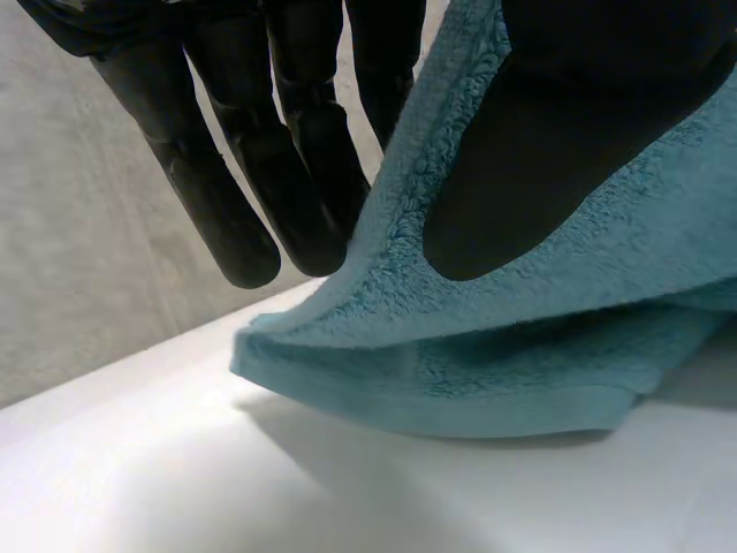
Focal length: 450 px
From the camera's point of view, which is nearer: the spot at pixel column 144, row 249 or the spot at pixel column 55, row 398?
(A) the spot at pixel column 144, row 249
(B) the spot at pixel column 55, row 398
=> B
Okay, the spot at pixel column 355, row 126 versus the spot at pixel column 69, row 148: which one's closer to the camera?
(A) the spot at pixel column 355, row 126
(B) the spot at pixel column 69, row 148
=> B
